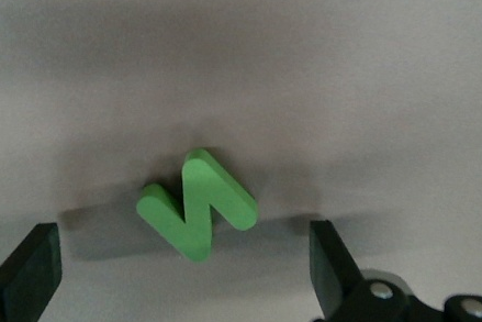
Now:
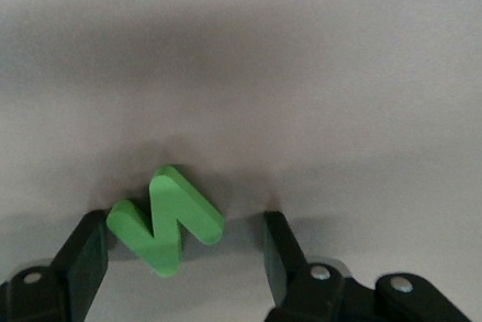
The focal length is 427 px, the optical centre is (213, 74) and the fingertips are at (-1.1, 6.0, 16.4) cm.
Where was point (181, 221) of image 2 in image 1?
[214, 206]
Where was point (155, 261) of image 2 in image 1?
[185, 246]
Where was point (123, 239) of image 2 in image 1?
[152, 223]
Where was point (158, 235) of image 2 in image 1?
[190, 221]
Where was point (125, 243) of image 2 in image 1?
[155, 228]
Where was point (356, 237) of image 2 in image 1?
[394, 232]
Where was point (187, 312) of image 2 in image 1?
[215, 298]
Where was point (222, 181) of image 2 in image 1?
[256, 166]
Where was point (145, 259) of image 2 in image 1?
[175, 245]
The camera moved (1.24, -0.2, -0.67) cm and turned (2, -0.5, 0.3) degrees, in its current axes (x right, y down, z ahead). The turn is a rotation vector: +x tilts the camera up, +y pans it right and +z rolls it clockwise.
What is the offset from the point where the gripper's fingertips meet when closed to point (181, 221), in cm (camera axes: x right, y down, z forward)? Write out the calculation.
In image 1: (214, 206)
Lens distortion: small
Without the rotation = (214, 206) rotated by (-2, 0.5, -0.3) degrees = (218, 223)
Shift in x = 218 − 181 = 37 px
Pixels from centre = 218 − 213 = 5 px
Depth = (focal length × move right − pixels from centre × move ahead) ÷ shift = (427 × 1.24 − 5 × (-0.67)) ÷ 37 = (529.48 − (-3.35)) ÷ 37 = 532.83 ÷ 37 = 14.4 cm
Right of the camera = (x − centre x) × depth ÷ focal length = (181 − 213) × 14.4 ÷ 427 = -1.1 cm
Down from the camera = (y − centre y) × depth ÷ focal length = (221 − 74) × 14.4 ÷ 427 = 5.0 cm
From the fingertips = (right, down, depth) − fingertips = (-1.1, 5.0, 14.4) − (-1.1, 6.0, 16.4) = (0.0, -1.0, -2.0) cm
Would closing now pinch that exact spot? maybe
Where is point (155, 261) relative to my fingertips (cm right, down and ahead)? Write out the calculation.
In image 1: (185, 246)
Lens distortion: small
Without the rotation = (185, 246) rotated by (-2, 0.5, -0.3) degrees = (189, 264)
Shift in x = 189 − 155 = 34 px
Pixels from centre = 189 − 213 = -24 px
Depth = (focal length × move right − pixels from centre × move ahead) ÷ shift = (427 × 1.24 − (-24) × (-0.67)) ÷ 34 = (529.48 − 16.08) ÷ 34 = 513.4 ÷ 34 = 15.1 cm
Right of the camera = (x − centre x) × depth ÷ focal length = (155 − 213) × 15.1 ÷ 427 = -2.1 cm
Down from the camera = (y − centre y) × depth ÷ focal length = (261 − 74) × 15.1 ÷ 427 = 6.6 cm
From the fingertips = (right, down, depth) − fingertips = (-2.1, 6.6, 15.1) − (-1.1, 6.0, 16.4) = (-1.0, 0.6, -1.3) cm
Would closing now pinch that exact spot? yes
